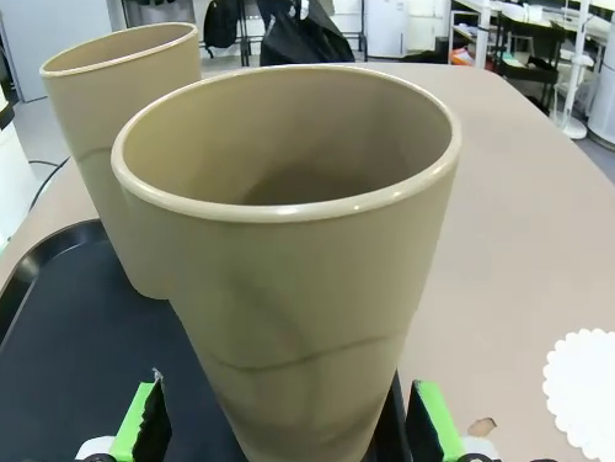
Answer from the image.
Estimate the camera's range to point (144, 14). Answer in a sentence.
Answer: The range from the camera to point (144, 14) is 3.4 meters.
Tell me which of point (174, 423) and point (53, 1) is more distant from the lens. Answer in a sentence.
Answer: Given point (174, 423) and point (53, 1), the farther one from the lens is point (53, 1).
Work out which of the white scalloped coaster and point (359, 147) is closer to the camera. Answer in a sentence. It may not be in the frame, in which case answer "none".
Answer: Looking at the white scalloped coaster and point (359, 147), the camera sits closer to point (359, 147).
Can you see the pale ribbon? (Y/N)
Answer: N
